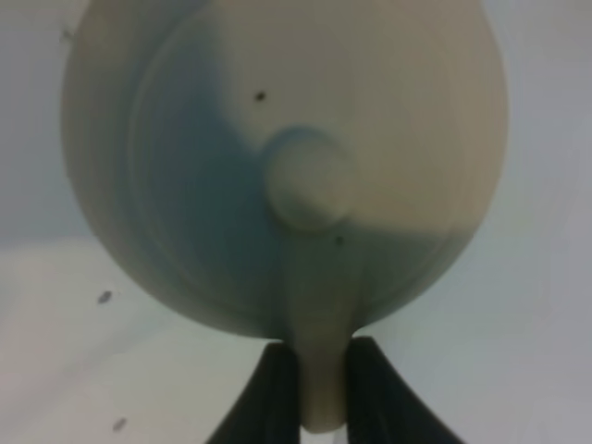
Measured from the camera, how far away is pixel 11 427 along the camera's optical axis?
0.753 feet

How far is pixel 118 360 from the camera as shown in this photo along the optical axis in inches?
10.28

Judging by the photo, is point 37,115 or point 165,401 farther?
point 165,401

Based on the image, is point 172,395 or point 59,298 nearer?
point 59,298

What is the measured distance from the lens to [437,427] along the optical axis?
0.08 metres

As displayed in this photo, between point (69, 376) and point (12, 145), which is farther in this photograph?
point (69, 376)

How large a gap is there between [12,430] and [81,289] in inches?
2.62

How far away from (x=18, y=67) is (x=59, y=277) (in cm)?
8.1

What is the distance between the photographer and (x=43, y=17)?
16.2cm

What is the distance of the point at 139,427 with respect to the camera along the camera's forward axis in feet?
0.97

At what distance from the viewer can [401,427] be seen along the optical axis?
82 mm

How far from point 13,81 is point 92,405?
0.520 feet

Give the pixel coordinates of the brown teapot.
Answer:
(288, 157)

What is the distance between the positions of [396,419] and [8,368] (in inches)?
7.14

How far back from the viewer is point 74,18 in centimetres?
16.7

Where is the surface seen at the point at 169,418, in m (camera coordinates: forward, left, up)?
(0.312, 0.070, -0.108)

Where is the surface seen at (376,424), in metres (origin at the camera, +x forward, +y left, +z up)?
(0.084, -0.012, -0.030)

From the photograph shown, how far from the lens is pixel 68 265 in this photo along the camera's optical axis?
0.695 ft
